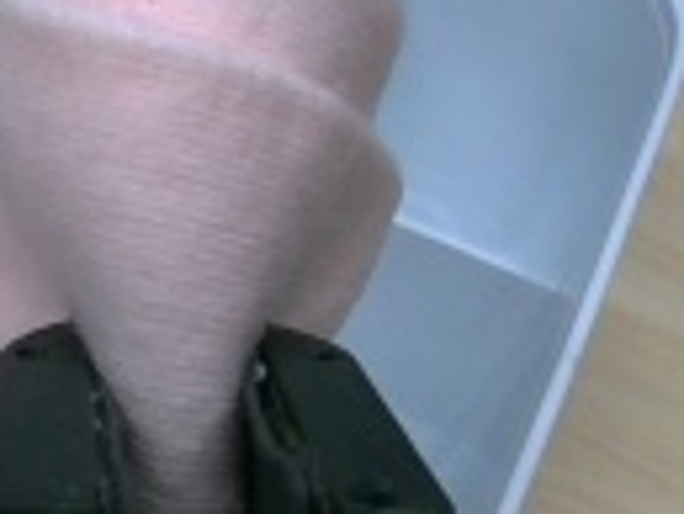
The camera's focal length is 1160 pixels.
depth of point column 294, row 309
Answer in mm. 102mm.
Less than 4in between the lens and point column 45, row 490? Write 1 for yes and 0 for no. 1
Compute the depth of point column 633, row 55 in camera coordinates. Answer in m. 0.263m.
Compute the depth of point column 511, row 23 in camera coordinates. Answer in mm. 285mm.
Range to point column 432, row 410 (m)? 0.255m.
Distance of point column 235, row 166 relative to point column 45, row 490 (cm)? 3.0cm.
